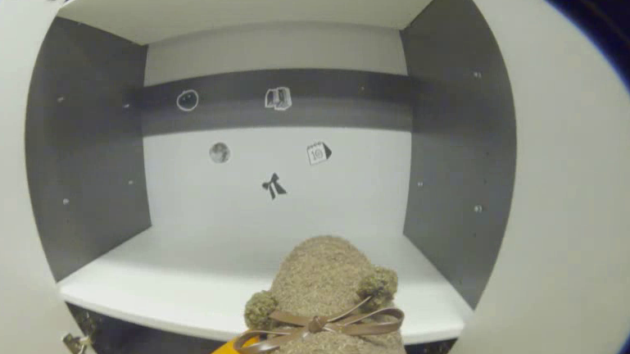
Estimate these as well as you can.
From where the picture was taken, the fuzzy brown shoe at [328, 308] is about 0.11 metres away.
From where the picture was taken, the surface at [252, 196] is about 0.45 metres away.
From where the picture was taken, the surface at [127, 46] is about 0.33 metres away.
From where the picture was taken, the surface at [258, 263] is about 0.33 metres away.
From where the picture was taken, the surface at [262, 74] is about 0.43 metres away.
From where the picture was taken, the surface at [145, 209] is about 0.43 metres away.
